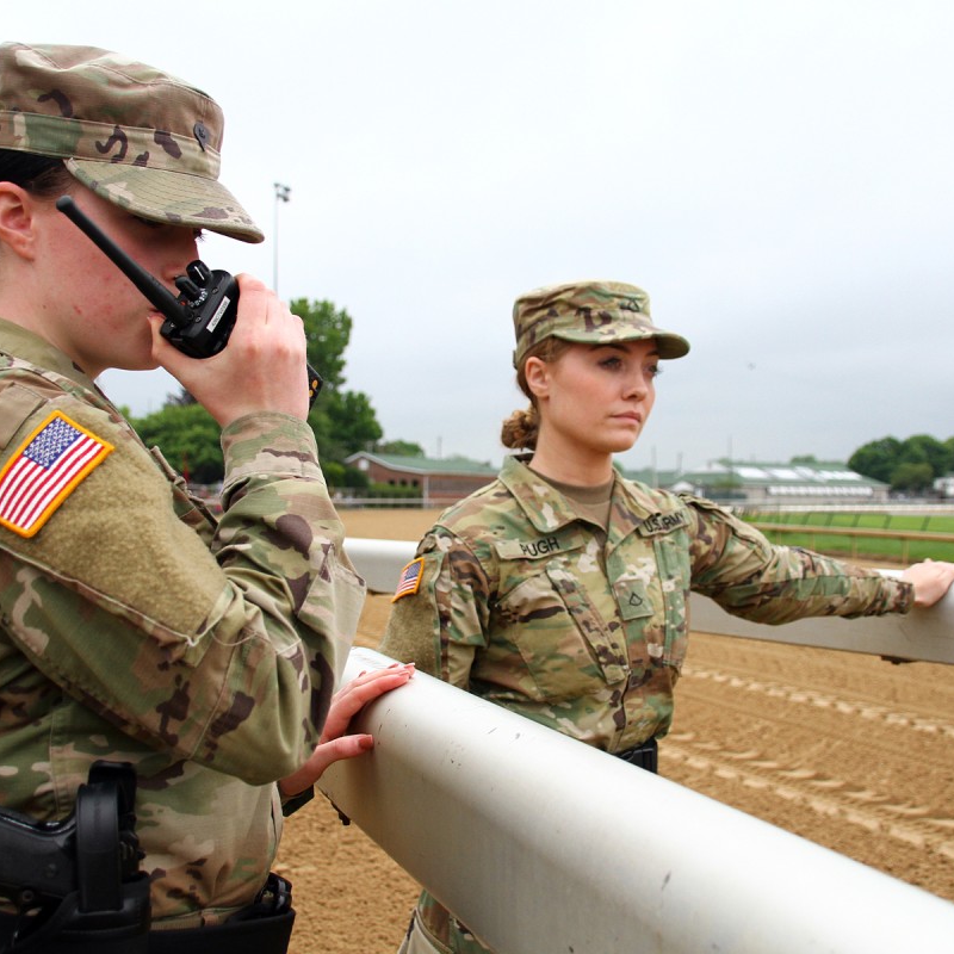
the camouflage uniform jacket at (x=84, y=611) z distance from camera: 85.9 centimeters
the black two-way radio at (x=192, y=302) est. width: 6.9 centimeters
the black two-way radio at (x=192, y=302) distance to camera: 100.8 centimeters
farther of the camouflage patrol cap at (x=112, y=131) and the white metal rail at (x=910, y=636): the white metal rail
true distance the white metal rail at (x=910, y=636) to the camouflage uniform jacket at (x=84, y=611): 130.8 centimeters
